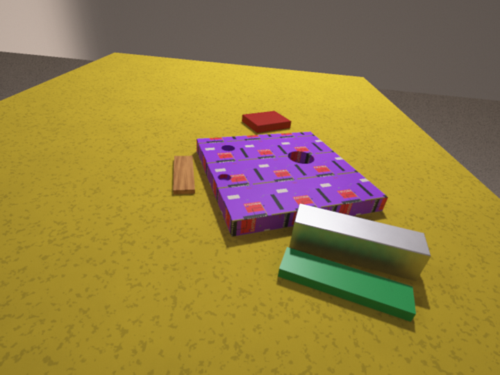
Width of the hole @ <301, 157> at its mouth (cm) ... 4
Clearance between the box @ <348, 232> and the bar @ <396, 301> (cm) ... 1
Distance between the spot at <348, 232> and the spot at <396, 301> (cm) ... 7
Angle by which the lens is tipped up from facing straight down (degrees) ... 56
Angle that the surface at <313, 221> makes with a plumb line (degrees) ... 90
